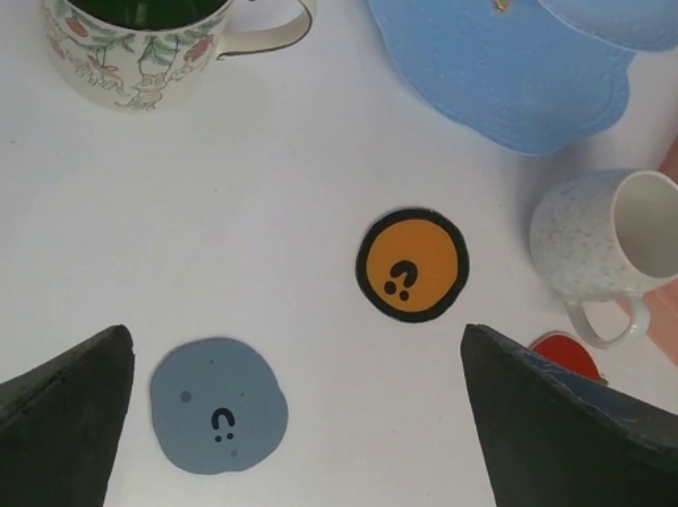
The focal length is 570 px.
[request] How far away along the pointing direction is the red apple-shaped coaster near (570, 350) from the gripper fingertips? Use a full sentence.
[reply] Counting only the direction the gripper points, the red apple-shaped coaster near (570, 350) is ahead of the jaw tips by 15 cm.
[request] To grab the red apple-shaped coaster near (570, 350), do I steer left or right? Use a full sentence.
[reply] In this image, the red apple-shaped coaster near (570, 350) sits on the gripper's right.
